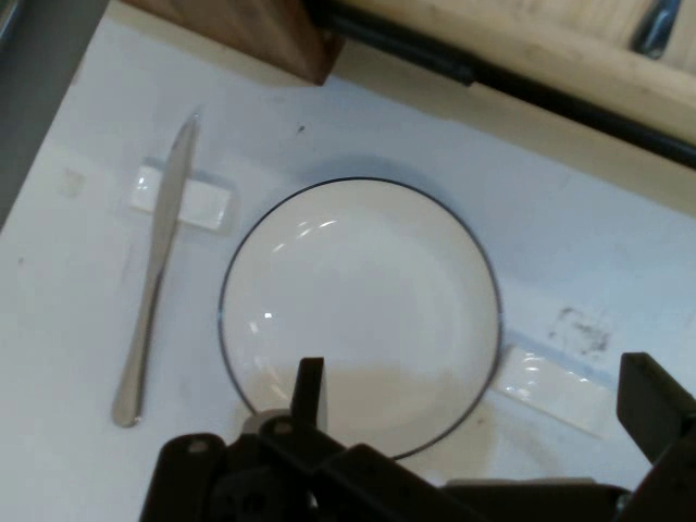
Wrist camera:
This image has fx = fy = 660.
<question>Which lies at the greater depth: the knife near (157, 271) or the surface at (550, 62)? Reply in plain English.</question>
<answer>I think the knife near (157, 271).</answer>
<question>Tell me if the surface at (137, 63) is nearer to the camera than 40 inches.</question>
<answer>yes</answer>
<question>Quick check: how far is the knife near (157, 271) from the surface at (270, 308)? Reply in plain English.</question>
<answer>Around 3.6 inches, point to point.</answer>
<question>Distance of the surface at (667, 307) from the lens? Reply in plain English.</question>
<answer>16.4 inches from the camera.</answer>
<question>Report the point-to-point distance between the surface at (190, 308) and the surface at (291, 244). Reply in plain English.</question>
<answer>Just about 3.4 inches.</answer>
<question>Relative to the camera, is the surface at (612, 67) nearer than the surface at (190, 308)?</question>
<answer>yes</answer>
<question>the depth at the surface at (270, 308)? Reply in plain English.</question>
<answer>Roughly 17.7 inches.</answer>
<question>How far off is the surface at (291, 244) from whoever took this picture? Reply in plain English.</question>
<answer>Somewhere near 17.7 inches.</answer>
